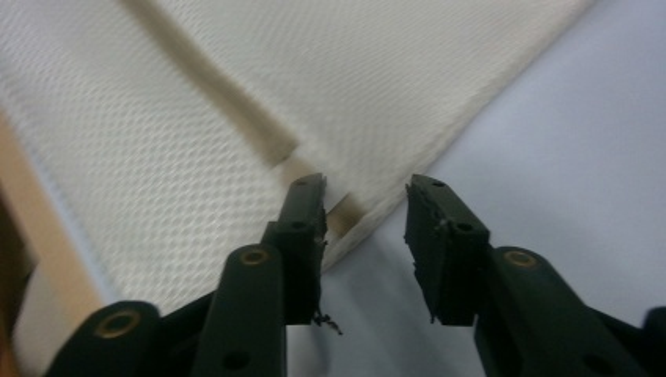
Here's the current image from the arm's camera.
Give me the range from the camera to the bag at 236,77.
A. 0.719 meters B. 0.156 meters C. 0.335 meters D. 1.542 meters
B
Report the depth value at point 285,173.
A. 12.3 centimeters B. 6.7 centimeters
A
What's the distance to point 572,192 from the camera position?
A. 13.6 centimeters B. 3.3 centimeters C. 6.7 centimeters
A
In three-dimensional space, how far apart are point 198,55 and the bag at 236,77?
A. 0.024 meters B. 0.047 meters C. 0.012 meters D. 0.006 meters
A
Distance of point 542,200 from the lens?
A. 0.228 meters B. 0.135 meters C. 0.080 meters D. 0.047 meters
B
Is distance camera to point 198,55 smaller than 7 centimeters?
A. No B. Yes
A
